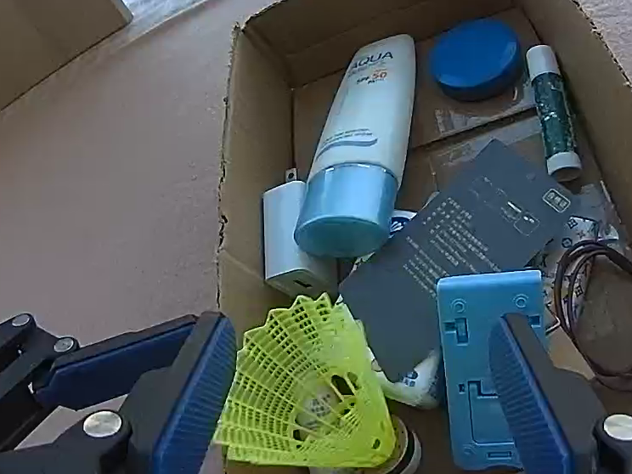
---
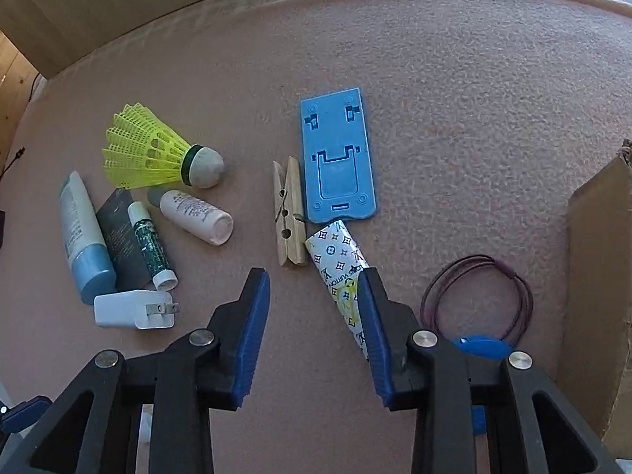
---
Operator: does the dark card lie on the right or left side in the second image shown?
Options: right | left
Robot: left
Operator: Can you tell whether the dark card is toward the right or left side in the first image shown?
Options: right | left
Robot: right
